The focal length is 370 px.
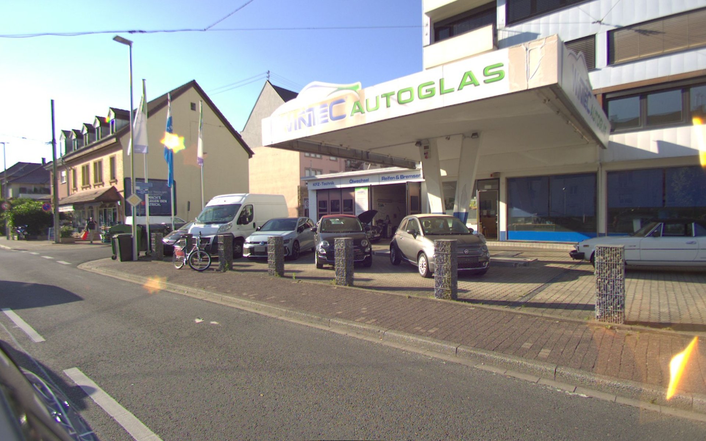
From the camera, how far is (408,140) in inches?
499

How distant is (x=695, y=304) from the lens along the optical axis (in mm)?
5545

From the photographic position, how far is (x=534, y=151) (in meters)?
15.0

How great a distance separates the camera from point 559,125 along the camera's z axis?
1091cm

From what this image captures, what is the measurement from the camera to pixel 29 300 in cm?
758

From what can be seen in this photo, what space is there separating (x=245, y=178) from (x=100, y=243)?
13278 mm

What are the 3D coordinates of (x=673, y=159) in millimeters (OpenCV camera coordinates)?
(11389, -2035, 12823)

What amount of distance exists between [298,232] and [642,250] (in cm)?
972

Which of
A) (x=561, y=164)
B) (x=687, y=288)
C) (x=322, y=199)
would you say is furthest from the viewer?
(x=322, y=199)

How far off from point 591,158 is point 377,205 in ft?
39.7

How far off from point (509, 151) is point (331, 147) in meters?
7.59

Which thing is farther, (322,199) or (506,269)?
(322,199)

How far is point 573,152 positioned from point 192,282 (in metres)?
14.1

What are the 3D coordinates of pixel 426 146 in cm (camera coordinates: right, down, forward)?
(268, -239, 1240)

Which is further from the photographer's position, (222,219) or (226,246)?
(222,219)

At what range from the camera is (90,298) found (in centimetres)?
766

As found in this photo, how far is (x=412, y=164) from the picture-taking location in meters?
17.7

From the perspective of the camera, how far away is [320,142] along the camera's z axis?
40.2ft

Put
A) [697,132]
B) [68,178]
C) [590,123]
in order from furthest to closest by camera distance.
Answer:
[68,178], [697,132], [590,123]

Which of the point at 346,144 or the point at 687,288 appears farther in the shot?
the point at 346,144

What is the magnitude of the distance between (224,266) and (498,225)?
14.9 m

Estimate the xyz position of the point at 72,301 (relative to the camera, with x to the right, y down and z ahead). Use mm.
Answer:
(-5532, 1609, 7391)

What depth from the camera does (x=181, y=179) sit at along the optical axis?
30813 mm
